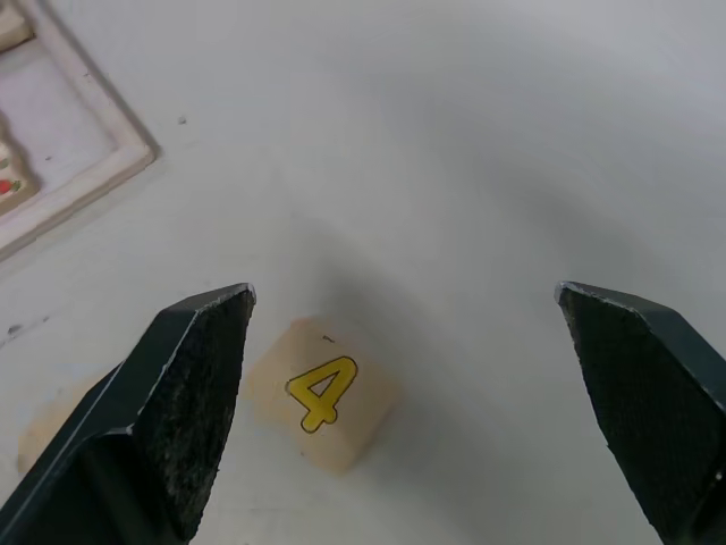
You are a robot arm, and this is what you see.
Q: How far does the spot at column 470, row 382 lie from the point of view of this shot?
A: 4.6 inches
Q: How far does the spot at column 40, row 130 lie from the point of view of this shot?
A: 6.1 inches
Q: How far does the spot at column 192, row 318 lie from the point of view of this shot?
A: 2.8 inches
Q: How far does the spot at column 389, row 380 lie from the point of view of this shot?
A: 4.7 inches
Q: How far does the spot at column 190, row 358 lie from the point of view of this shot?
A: 2.7 inches
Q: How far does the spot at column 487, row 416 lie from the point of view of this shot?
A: 4.4 inches
